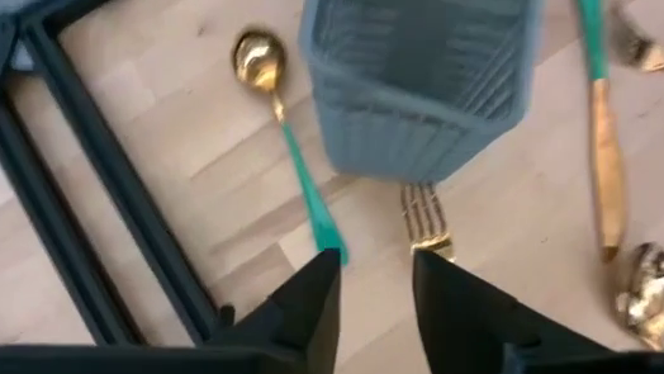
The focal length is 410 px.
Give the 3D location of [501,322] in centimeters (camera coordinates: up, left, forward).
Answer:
(-2.2, -2.7, 6.5)

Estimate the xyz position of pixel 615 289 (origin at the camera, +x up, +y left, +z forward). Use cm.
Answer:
(-7.1, -19.5, 28.0)

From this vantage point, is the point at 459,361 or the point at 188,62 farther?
the point at 188,62

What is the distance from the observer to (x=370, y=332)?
0.933ft

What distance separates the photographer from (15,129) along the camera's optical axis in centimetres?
29.8

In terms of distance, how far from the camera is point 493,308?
7.0 centimetres

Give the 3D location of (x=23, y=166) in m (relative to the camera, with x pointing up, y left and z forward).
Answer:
(0.015, 0.224, 0.293)

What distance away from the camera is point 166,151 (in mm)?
312

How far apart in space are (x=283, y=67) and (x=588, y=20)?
23.6cm

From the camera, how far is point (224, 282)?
0.294 meters

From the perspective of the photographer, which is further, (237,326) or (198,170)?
(198,170)

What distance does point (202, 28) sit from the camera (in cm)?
33.0

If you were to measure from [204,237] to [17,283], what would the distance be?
5.51 inches

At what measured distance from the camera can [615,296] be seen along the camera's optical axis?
0.279 metres

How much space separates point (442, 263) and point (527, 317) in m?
0.028

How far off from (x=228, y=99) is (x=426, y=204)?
170mm

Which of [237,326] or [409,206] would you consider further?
[409,206]

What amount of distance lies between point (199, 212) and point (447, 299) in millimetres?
256

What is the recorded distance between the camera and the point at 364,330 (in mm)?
285

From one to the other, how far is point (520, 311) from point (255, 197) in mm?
251

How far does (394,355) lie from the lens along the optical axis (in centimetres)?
28.1
